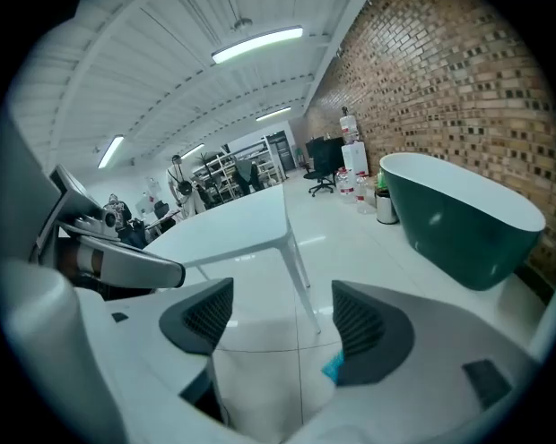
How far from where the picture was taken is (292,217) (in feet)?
6.58

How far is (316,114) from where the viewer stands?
3053mm

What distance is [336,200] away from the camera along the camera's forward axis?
206.6 centimetres

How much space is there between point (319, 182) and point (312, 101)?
253.4 cm

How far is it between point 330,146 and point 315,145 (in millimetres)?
393

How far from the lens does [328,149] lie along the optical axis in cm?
227.4

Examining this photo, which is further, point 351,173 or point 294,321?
point 351,173

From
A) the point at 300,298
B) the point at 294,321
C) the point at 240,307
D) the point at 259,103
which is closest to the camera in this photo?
the point at 300,298

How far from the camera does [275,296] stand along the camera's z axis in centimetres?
89.6

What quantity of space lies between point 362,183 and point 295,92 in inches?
145.68

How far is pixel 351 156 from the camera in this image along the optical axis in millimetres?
1721

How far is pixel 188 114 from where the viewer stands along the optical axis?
7.641 ft

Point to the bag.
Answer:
(332, 370)

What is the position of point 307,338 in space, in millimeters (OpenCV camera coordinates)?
(149, 624, 578)

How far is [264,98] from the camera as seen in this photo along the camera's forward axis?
115.51 inches

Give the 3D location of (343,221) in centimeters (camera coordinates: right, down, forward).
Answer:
(76.0, -0.2, 145.3)

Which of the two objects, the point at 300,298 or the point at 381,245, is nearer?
the point at 300,298

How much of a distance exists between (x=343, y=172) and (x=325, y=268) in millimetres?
1409
